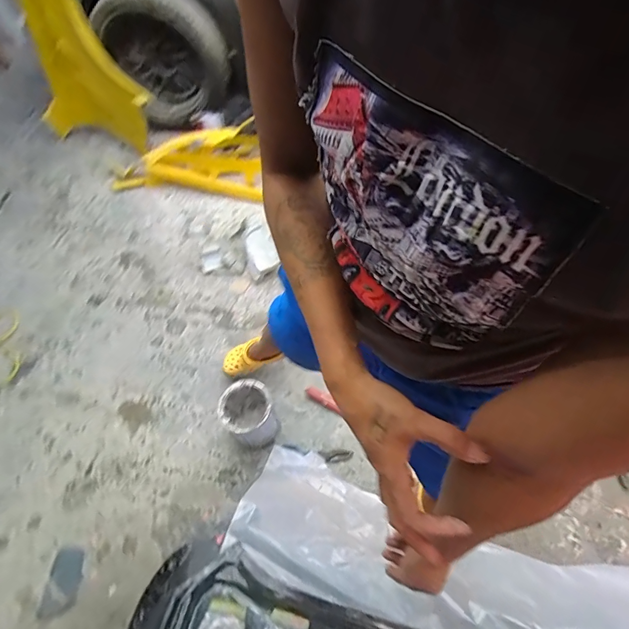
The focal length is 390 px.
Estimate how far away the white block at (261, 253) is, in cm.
177.8
